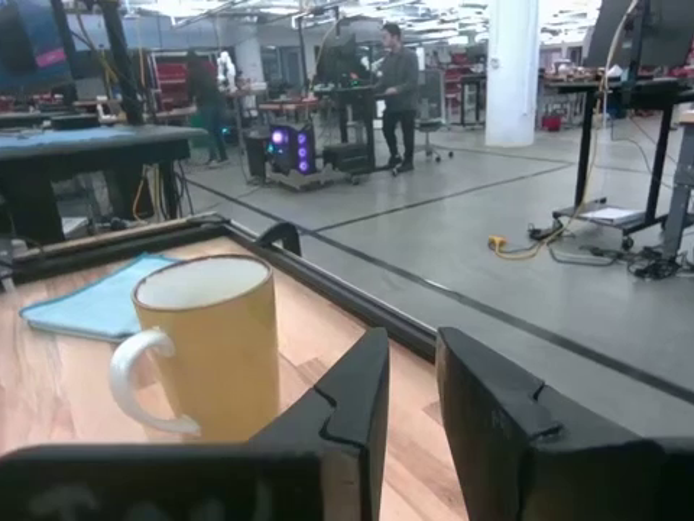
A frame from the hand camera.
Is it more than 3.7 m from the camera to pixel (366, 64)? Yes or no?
yes
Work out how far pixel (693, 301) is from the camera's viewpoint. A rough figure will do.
~2.2 m
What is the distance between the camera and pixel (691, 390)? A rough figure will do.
~1.6 m
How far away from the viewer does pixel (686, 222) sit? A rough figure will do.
~2.5 m
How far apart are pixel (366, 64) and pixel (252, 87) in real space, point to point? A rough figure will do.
~1.3 m
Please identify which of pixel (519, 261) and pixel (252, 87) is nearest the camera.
pixel (519, 261)
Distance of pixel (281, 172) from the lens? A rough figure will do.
~4.8 m
